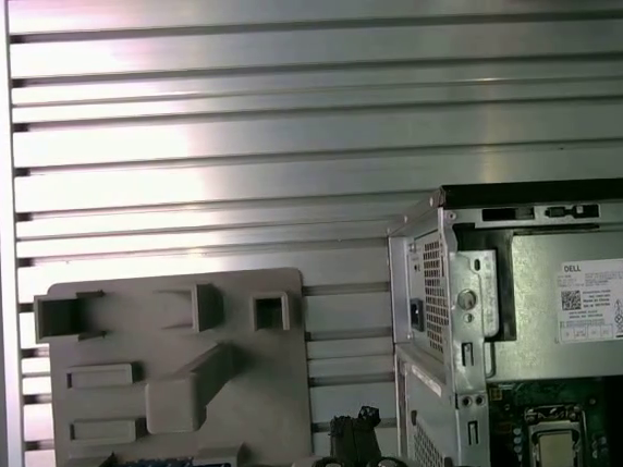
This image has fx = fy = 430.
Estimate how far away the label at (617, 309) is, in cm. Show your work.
True span ≈ 4.2 cm
Edge pixels: (614, 259), (619, 339)
Apparent span = sqrt((619 - 614)^2 + (339 - 259)^2) = 80 px
Depth = focal length * true span / apparent span = 430 * 4.2 / 80 = 22.6 cm
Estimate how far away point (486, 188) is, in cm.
21.3
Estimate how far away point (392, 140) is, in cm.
38.2
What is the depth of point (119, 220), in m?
0.375
